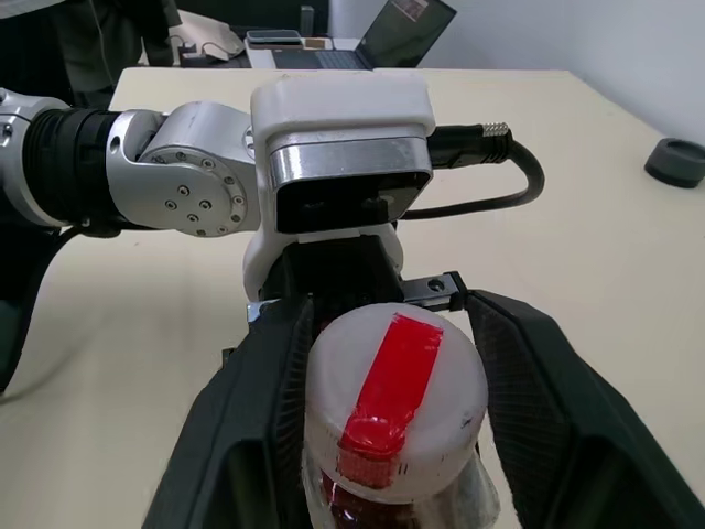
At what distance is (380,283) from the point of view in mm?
148

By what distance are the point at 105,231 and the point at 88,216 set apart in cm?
1.6

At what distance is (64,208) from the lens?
225 mm

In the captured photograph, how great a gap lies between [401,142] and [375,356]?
0.183ft

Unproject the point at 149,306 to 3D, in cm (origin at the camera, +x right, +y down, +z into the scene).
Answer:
(-14.5, 3.1, 31.6)

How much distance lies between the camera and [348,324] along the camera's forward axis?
0.309 ft

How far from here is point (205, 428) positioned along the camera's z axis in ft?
0.20

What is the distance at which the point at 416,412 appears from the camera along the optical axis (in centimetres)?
8.0

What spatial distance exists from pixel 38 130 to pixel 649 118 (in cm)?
81.2

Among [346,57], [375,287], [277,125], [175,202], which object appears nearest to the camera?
[277,125]

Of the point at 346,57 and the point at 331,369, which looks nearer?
the point at 331,369

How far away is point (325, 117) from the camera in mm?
108

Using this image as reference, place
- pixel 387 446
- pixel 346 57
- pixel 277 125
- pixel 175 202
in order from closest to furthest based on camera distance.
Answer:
pixel 387 446
pixel 277 125
pixel 175 202
pixel 346 57

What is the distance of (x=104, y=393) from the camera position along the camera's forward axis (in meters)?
0.26

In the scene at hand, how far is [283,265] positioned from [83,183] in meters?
0.13

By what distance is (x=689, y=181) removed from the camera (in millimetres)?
526

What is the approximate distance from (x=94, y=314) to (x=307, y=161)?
0.875 ft

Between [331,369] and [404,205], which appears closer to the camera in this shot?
[331,369]

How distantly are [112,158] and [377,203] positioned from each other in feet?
0.49

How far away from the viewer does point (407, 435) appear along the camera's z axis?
0.08 m

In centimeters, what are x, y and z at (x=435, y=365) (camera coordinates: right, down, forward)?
(1.7, 2.0, 8.6)

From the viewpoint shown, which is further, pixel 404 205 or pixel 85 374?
pixel 85 374

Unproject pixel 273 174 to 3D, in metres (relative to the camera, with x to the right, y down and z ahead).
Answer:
(-0.019, -0.023, 0.110)
